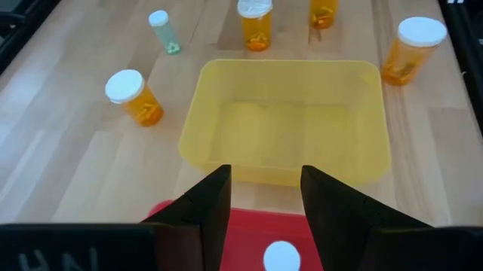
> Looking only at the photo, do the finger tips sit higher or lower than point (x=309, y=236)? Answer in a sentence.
In the photo, the finger tips appear higher than point (x=309, y=236).
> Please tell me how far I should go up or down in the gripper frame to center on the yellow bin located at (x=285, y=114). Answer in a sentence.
Move the gripper 21 mm down.
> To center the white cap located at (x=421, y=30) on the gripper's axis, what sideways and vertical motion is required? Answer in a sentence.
You'd move 177 mm right and 76 mm up.
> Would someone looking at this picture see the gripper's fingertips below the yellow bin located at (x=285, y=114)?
Yes.
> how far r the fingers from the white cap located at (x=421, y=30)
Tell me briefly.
Looks like 266 mm.
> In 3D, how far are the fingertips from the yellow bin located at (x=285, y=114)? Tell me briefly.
211 mm away.
